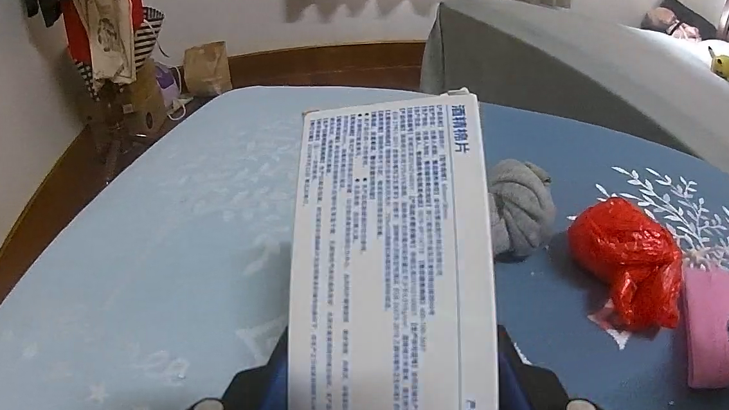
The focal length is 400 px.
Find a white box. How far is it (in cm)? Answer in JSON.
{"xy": [393, 281], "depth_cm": 9.7}
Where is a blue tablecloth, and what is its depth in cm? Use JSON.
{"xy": [91, 281], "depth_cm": 17.4}
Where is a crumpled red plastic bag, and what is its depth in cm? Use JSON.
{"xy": [627, 260], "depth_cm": 16.1}
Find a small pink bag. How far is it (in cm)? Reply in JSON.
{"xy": [711, 331], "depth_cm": 14.2}
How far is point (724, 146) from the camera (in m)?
0.49
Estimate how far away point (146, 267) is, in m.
0.18
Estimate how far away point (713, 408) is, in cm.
12.8
